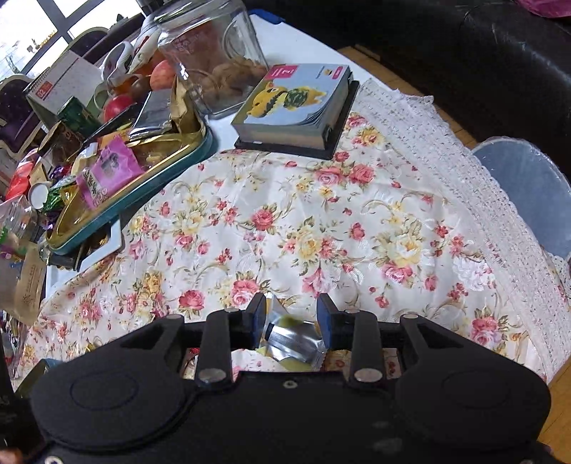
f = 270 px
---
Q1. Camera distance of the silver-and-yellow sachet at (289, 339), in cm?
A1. approximately 19.6 cm

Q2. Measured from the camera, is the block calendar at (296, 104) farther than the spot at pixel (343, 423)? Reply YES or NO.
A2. YES

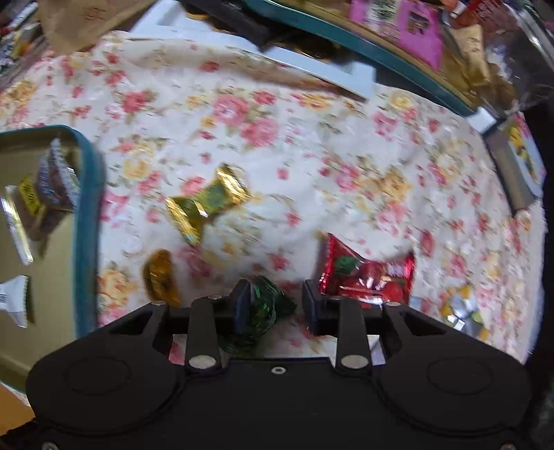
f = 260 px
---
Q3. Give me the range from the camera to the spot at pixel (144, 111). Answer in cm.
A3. approximately 16.9 cm

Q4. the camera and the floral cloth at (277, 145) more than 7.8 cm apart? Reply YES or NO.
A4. YES

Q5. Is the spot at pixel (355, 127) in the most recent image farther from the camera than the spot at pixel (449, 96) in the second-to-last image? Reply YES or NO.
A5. NO

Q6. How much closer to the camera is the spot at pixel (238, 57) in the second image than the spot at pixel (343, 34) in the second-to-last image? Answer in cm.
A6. 61.8 cm

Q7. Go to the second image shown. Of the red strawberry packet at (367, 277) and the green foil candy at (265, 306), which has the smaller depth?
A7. the green foil candy

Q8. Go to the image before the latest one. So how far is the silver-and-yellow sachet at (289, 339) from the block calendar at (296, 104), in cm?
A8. approximately 24.3 cm

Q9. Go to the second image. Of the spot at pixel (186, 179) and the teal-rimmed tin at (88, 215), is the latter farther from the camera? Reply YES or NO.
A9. NO

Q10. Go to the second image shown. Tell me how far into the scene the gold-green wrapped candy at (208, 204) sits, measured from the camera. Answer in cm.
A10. approximately 15.8 cm

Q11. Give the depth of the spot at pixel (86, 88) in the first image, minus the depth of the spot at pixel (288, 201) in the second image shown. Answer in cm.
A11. 25.7 cm

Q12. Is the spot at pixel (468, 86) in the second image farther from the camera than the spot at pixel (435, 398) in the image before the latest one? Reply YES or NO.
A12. YES

